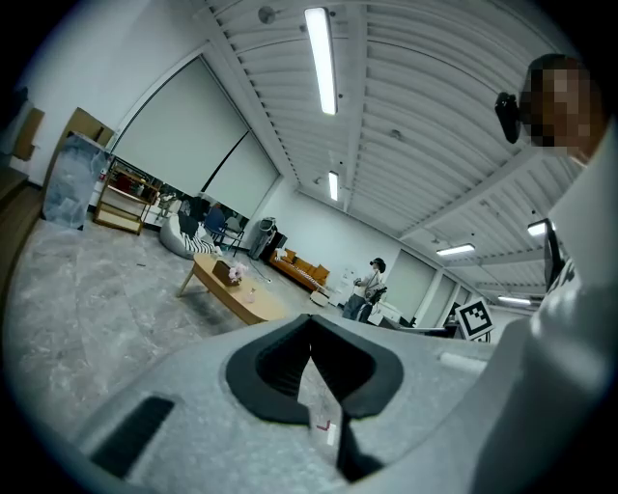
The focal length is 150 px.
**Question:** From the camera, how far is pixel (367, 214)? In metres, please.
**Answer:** 4.32 metres

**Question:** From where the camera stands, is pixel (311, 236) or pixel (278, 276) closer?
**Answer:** pixel (278, 276)

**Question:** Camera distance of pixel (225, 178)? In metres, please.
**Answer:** 2.71 metres

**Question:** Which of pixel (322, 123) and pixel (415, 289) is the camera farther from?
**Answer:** pixel (415, 289)

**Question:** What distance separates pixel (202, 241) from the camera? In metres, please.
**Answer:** 2.17 metres

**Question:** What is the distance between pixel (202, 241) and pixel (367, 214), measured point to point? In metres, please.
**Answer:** 4.33 metres

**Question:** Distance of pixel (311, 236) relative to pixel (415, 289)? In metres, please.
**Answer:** 3.89 metres

